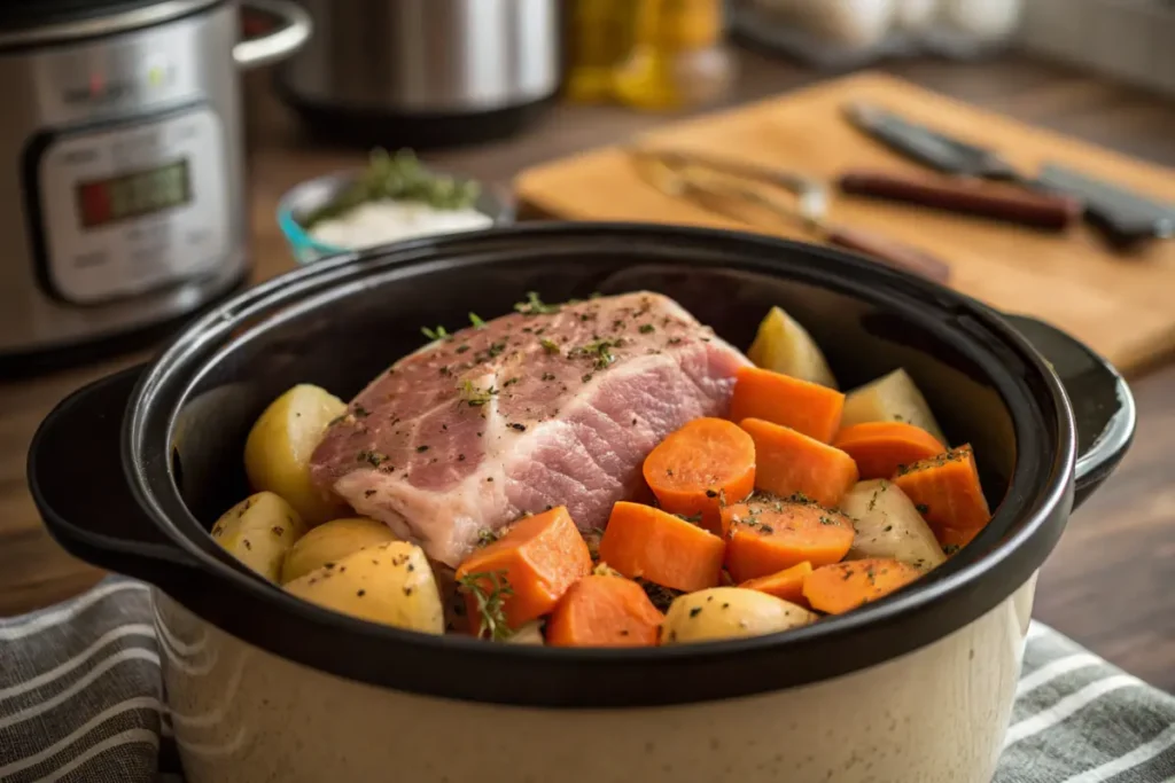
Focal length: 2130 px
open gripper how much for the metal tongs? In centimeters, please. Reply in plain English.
The breadth of the metal tongs is about 3.2 centimetres.
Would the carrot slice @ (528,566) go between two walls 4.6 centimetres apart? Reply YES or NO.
YES
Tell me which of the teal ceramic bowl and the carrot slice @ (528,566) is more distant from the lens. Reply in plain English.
Between the teal ceramic bowl and the carrot slice @ (528,566), the object deeper in the scene is the teal ceramic bowl.
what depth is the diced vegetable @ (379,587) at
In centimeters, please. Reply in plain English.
The picture puts the diced vegetable @ (379,587) at a depth of 67.4 centimetres.
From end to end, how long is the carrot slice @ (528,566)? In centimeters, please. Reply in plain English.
Based on the photo, the length of the carrot slice @ (528,566) is estimated at 4.3 centimetres.
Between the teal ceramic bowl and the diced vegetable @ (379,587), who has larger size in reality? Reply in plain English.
Comparing the teal ceramic bowl and the diced vegetable @ (379,587), the one that measures more along its longest axis is the teal ceramic bowl.
